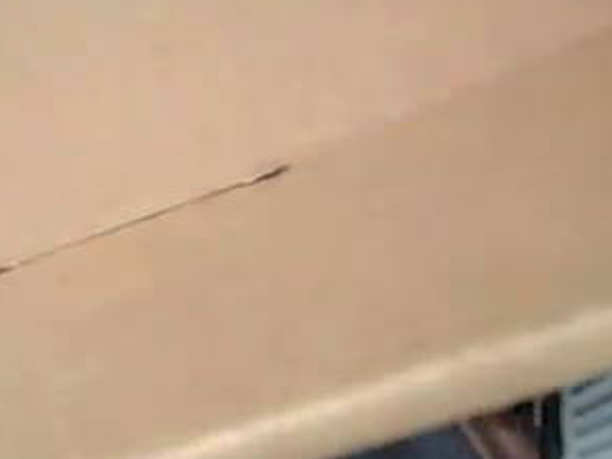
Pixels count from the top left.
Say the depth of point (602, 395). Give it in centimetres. 10.2cm
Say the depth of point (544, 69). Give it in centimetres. 9.7cm
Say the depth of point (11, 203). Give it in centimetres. 11.2cm
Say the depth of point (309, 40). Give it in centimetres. 10.0cm
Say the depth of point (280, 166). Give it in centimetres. 10.6cm
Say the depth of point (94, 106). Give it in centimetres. 10.6cm
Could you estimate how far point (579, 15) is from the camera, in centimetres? 9.4cm
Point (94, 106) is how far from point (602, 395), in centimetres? 6.5cm
